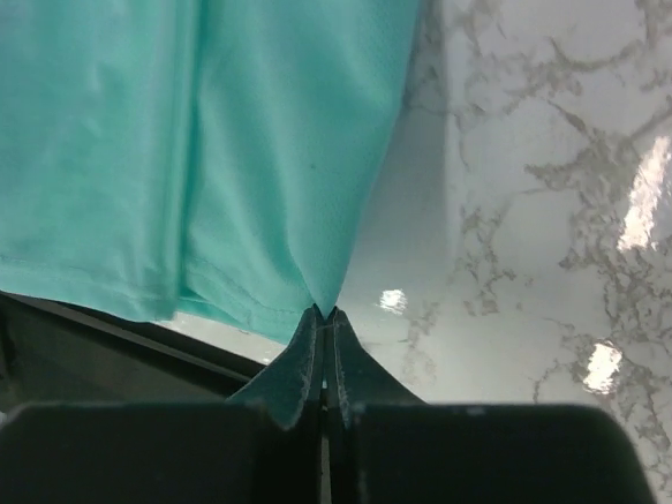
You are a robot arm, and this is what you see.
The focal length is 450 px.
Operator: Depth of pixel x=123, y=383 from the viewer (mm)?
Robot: I'd estimate 296 mm.
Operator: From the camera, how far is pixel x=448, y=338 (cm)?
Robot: 18.0 cm or so.
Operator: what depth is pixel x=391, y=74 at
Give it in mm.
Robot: Around 151 mm.
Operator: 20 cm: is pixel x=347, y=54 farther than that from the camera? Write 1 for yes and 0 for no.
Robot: 0
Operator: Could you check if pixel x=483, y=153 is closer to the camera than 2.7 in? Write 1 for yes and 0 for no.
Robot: 0
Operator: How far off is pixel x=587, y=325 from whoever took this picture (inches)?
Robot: Around 6.1 in.
